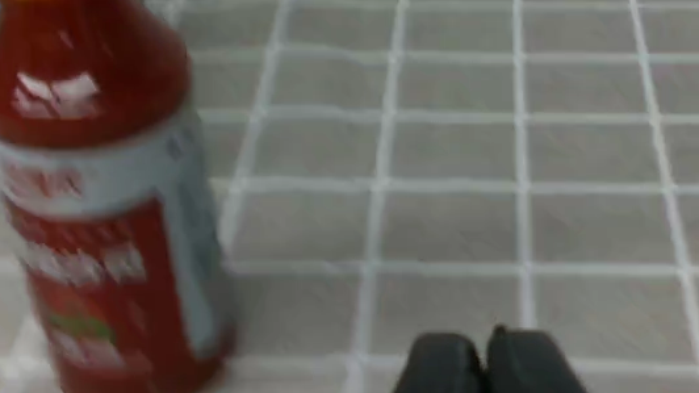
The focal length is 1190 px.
- distance from camera to the spot at [157, 83]? Roughly is fine.
- 29 cm
- distance from camera to the spot at [599, 242]? Roughly is fine.
- 37 cm
- distance from camera to the spot at [539, 53]? Roughly is fine.
- 46 cm
- distance from camera to the spot at [129, 283]? Roughly is fine.
- 31 cm
- distance from camera to the spot at [574, 5]? Roughly is fine.
- 48 cm
- distance from camera to the spot at [225, 122]? Roughly is fine.
- 45 cm
- How far off is the spot at [71, 352] from whoever took this picture? Roughly is fine.
- 33 cm
- What is the true 3D distance from the spot at [225, 122] to the spot at [599, 242]? Roughly is fine.
- 15 cm
